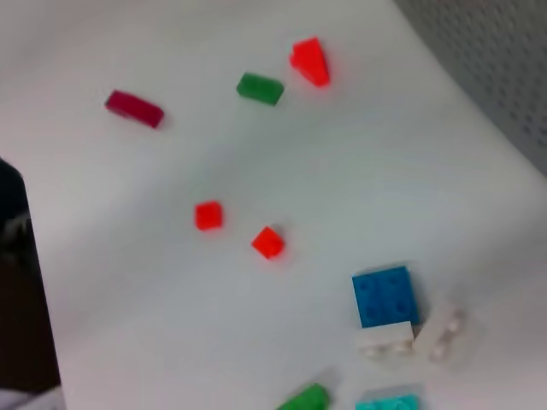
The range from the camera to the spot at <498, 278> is 28.2 cm.
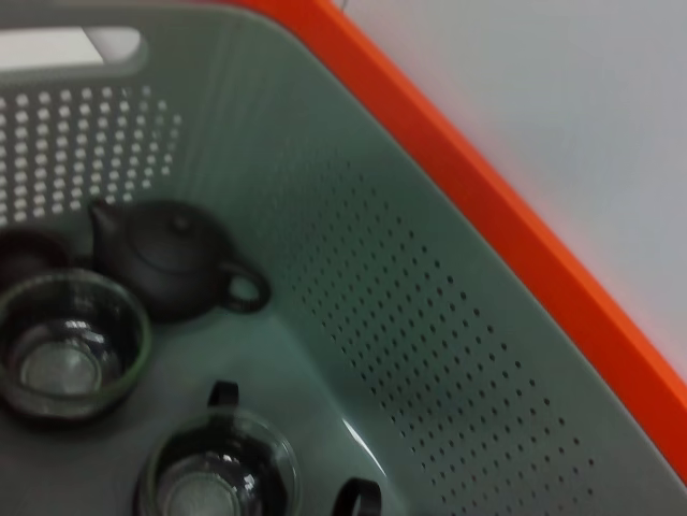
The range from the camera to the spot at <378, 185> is 33.0 cm.
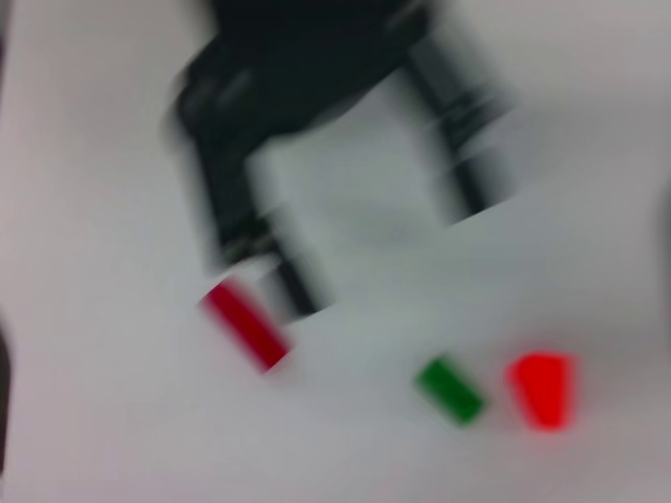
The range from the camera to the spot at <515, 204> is 32.9 cm.
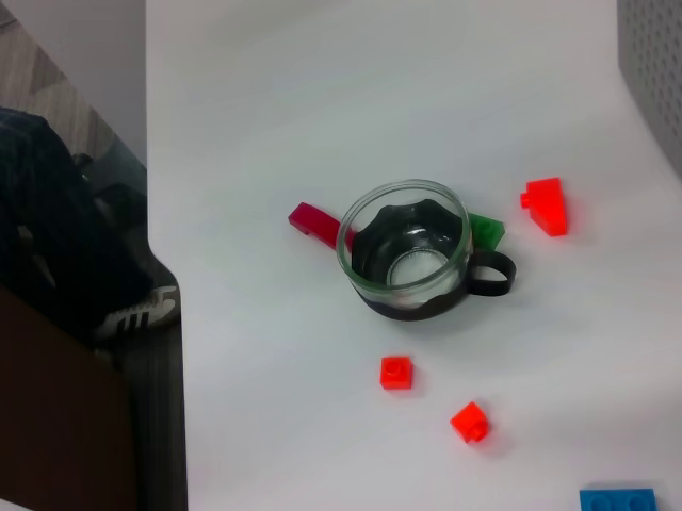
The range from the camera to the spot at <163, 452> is 123.8 cm.
